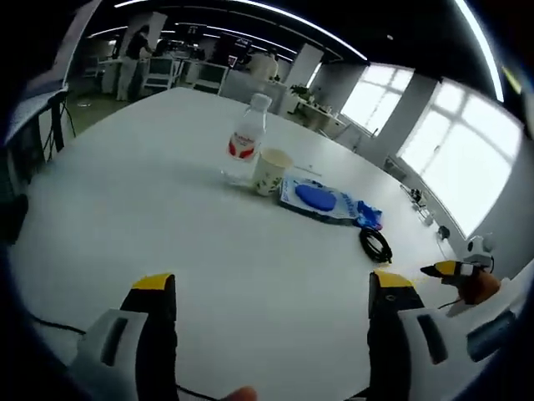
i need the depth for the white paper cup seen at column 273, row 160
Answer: Somewhere near 12.6 inches.
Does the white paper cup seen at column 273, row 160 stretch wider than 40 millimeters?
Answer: Yes.
